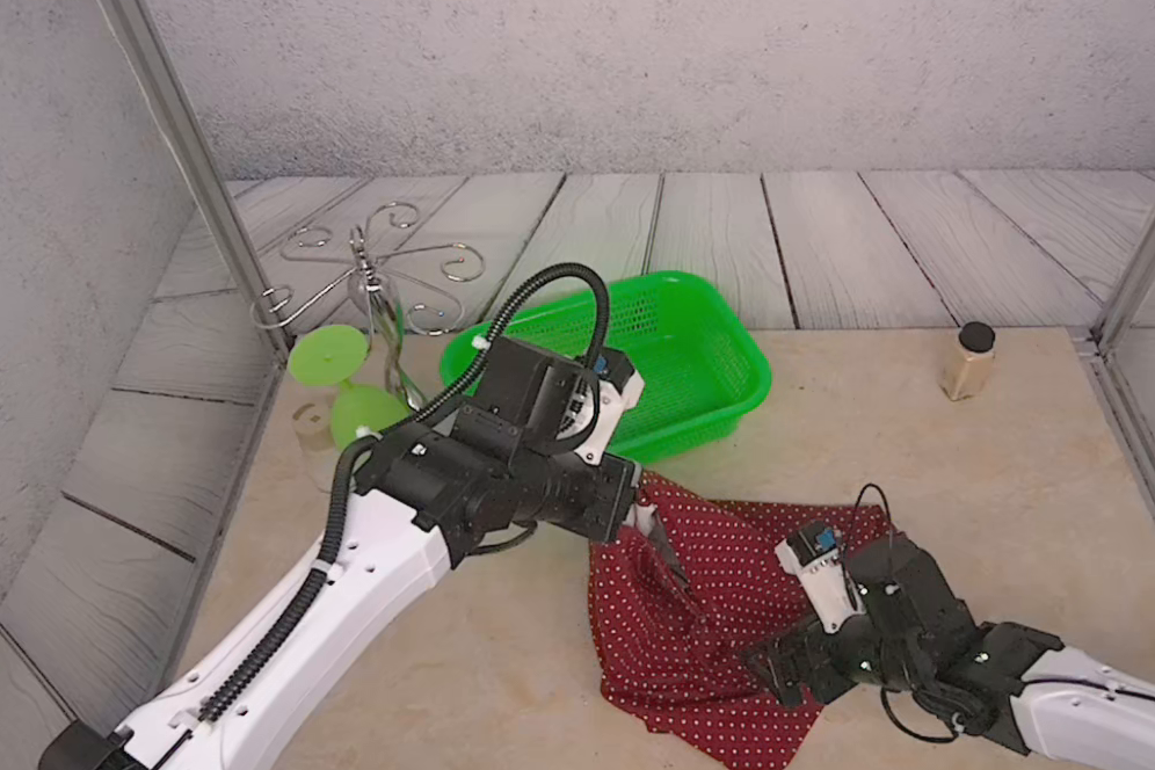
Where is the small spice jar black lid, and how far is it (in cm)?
(963, 379), 112.4 cm
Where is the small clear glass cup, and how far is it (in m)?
(313, 429), 0.999 m
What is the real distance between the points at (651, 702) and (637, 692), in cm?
1.8
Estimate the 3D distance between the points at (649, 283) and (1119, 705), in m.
0.785
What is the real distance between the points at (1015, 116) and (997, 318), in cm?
32.9
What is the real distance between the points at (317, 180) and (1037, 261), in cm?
94.6
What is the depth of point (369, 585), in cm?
47.7
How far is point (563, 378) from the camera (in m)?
0.598
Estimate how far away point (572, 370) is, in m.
0.602
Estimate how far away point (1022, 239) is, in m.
1.156
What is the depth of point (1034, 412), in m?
1.139
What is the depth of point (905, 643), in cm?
65.9
